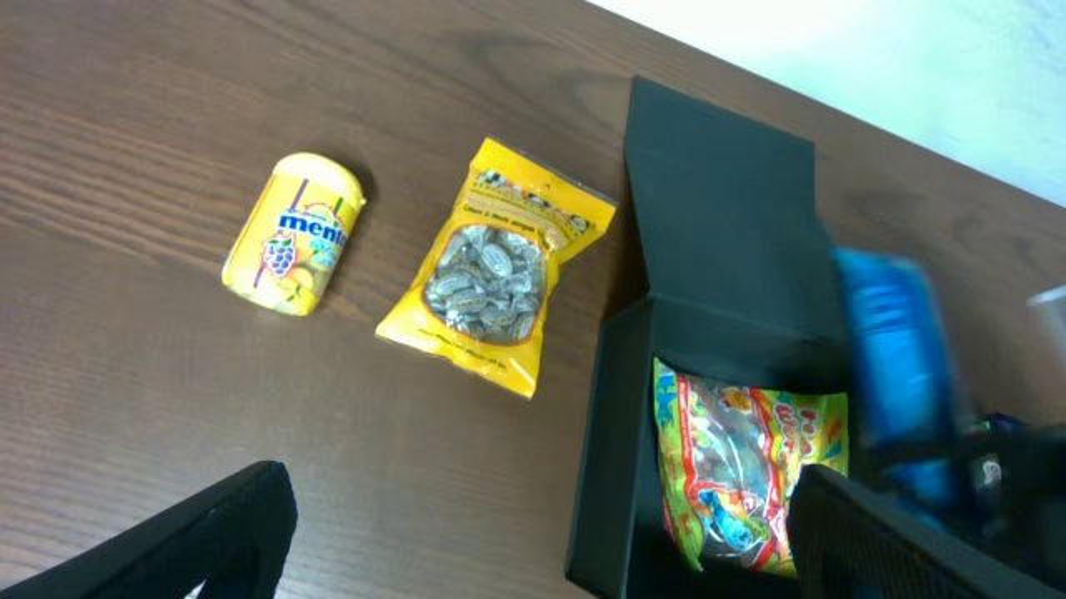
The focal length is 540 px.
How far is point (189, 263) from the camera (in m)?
0.345
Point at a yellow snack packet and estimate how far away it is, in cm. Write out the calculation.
Location: (468, 315)
Endpoints: (455, 361), (542, 166)
Span in the image = √((542 - 455)² + (361 - 166)²) = 214 px
True span ≈ 15.7 cm
Depth = focal length × true span / span in the image = 540 × 15.7 / 214 = 39.6 cm
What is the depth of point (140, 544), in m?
0.064
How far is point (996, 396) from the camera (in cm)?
51.8
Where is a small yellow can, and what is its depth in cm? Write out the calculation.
Location: (287, 250)
Endpoints: (261, 303), (331, 162)
Span in the image = √((331 - 261)² + (303 - 162)²) = 157 px
True span ≈ 9.5 cm
Depth = focal length × true span / span in the image = 540 × 9.5 / 157 = 32.7 cm
